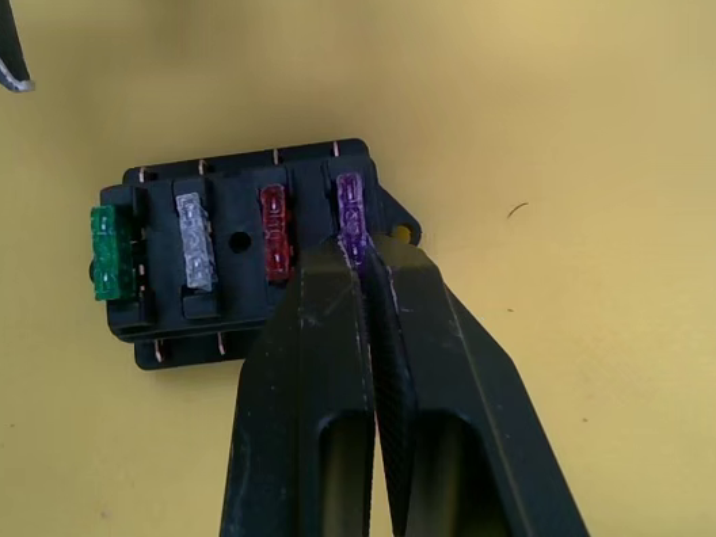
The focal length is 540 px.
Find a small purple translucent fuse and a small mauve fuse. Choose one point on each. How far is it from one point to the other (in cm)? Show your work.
Small purple translucent fuse: at (351, 205), depth: about 10.4 cm
Small mauve fuse: at (273, 197), depth: about 11.3 cm
Gap in the image plane: about 1.6 cm
Depth gap = 11.3 - 10.4 = 0.9 cm
Straight-line distance = sqrt(gap in the image plane^2 + depth gap^2) = sqrt(1.6^2 + 0.9^2) = 1.8 cm
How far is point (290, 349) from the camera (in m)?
0.067
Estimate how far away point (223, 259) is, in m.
0.115
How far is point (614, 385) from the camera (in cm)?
12.8
